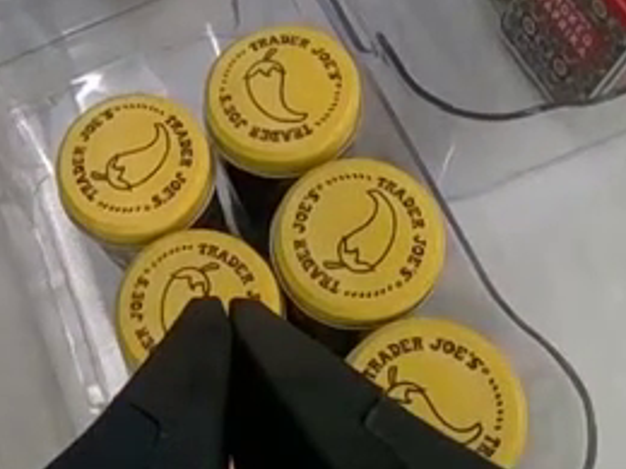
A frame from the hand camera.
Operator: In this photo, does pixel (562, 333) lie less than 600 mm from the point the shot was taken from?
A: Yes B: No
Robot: A
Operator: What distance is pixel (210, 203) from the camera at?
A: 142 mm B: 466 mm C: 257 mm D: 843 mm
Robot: C
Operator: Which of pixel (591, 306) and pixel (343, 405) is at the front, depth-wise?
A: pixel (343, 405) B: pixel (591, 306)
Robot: A
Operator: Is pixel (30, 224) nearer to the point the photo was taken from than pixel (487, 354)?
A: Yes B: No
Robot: B
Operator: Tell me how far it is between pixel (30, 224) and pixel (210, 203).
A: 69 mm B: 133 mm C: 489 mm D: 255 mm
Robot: B
